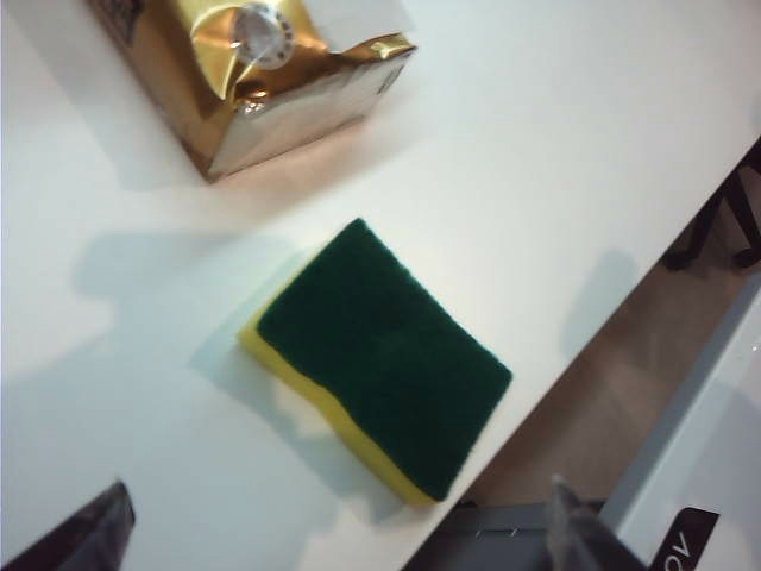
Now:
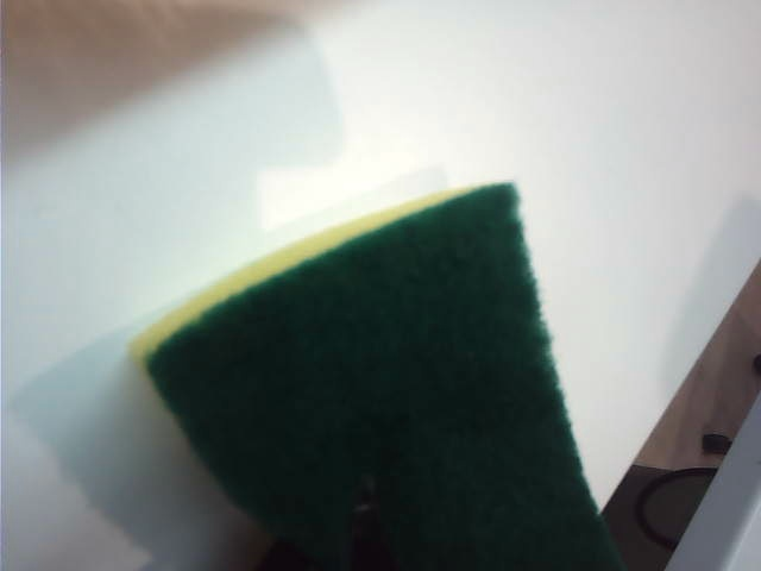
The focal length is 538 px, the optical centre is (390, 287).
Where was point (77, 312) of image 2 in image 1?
[267, 283]
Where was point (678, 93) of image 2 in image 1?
[545, 202]
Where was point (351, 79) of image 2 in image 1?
[368, 199]
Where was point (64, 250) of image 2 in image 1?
[263, 261]
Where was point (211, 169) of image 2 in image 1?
[313, 234]
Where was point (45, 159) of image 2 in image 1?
[257, 229]
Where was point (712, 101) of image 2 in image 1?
[571, 206]
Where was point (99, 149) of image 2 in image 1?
[274, 226]
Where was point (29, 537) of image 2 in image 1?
[248, 364]
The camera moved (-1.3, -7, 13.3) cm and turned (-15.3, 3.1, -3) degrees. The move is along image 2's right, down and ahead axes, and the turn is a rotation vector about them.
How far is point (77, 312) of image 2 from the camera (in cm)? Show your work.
Same point in image 1: (267, 283)
Lens distortion: small
Corrected for the turn = (267, 283) rotated by (15.3, -3.1, 3) degrees = (234, 127)
Shift in y = 127 - 312 = -185 px
Pixels from centre = 127 - 287 = -160 px
Depth = (focal length * move down - pixels from centre * move ahead) / shift = (538 * (-7) - (-160) * 13.3) / (-185) = (-3766 - (-2128)) / (-185) = -1638 / (-185) = 8.9 cm
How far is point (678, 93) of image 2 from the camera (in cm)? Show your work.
Same point in image 1: (545, 202)
Lens distortion: small
Corrected for the turn = (545, 202) rotated by (15.3, -3.1, 3) degrees = (533, 55)
Shift in x = 533 - 678 = -145 px
Pixels from centre = 533 - 390 = 143 px
Depth = (focal length * move right - pixels from centre * move ahead) / shift = (538 * (-1.3) - 143 * 13.3) / (-145) = (-699.4 - 1901.9) / (-145) = -2601.3 / (-145) = 17.9 cm
